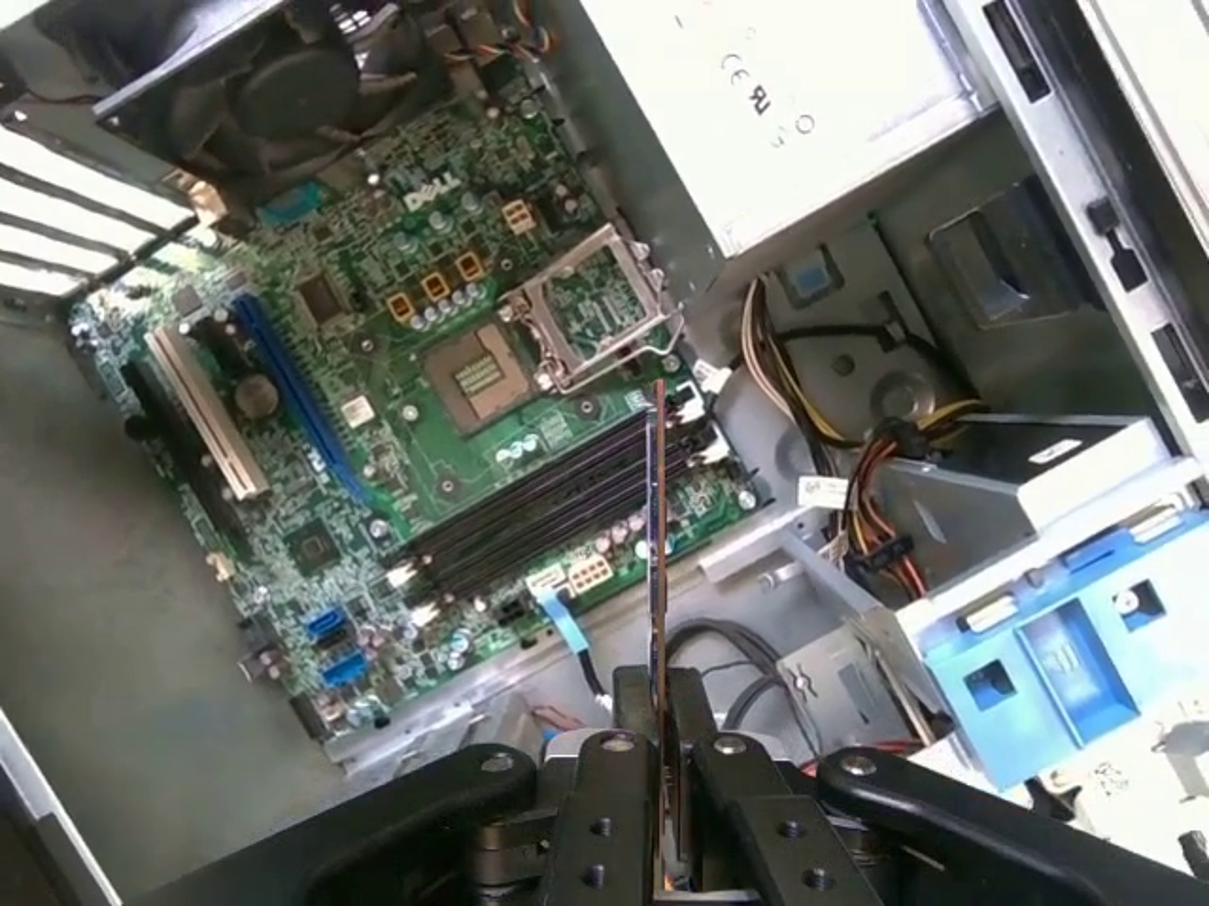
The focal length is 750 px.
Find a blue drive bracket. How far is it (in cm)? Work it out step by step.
Location: (1102, 633)
Endpoints: (1050, 563), (1135, 717)
Span in pixels = sqrt((1135 - 1050)^2 + (717 - 563)^2) = 176 px
Actual span: about 4.5 cm
Depth = focal length * actual span / span in pixels = 750 * 4.5 / 176 = 19.2 cm
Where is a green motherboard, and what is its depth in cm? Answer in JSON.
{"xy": [412, 476], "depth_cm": 35.0}
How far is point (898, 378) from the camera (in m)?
0.350
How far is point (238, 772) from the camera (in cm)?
30.8
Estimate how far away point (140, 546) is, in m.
0.324
